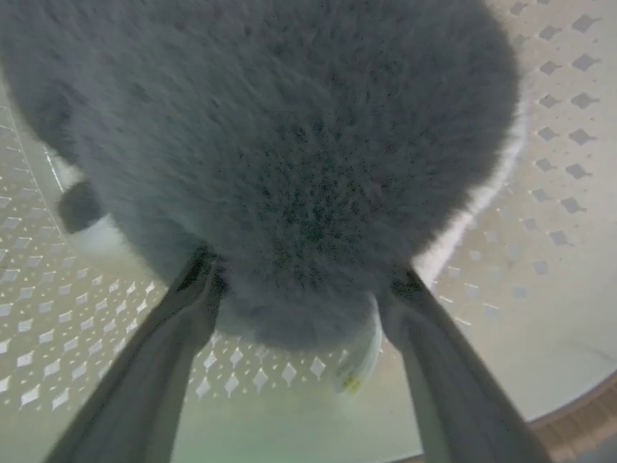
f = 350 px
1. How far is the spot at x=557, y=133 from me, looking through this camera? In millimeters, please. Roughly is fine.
Roughly 134 millimetres.
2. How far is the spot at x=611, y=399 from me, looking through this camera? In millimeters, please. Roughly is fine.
Roughly 99 millimetres.
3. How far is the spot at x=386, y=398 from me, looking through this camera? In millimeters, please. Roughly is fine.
Roughly 127 millimetres.
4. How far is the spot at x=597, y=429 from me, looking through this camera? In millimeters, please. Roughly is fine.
Roughly 99 millimetres.
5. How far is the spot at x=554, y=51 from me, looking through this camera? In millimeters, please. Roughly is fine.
Roughly 127 millimetres.
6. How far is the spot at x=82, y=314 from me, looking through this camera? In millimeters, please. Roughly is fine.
Roughly 184 millimetres.
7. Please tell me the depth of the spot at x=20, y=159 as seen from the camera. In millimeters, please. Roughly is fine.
Roughly 189 millimetres.
